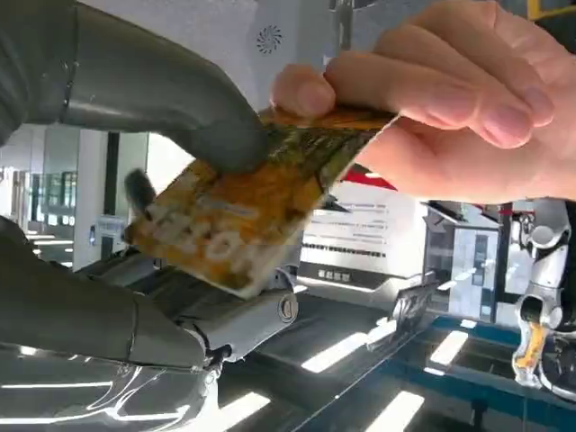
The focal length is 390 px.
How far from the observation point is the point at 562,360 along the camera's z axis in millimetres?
1670

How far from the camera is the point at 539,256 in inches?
58.59

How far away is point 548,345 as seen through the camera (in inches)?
66.31

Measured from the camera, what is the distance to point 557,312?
1474mm

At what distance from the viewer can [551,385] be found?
1664mm

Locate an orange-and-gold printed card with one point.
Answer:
[238,221]

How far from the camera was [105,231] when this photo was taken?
3.41 metres

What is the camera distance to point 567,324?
151.5 cm

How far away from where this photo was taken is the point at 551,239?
1458 mm
